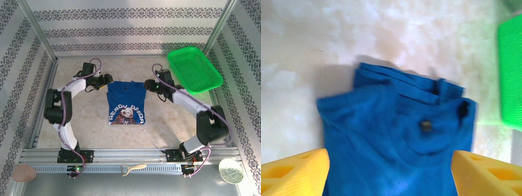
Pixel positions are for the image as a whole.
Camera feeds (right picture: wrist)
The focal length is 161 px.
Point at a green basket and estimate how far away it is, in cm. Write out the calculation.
Position in the image: (510, 73)
Edges: (509, 19), (509, 126)
Size in the image = 126 - 19 = 107 px
Real size ≈ 29.9 cm
Distance = focal length * real size / size in the image = 161 * 29.9 / 107 = 45.0 cm
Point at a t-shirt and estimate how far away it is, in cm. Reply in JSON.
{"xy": [395, 135], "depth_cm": 17.2}
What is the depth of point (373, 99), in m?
0.15
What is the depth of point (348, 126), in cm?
13.6
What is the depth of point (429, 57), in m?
0.25
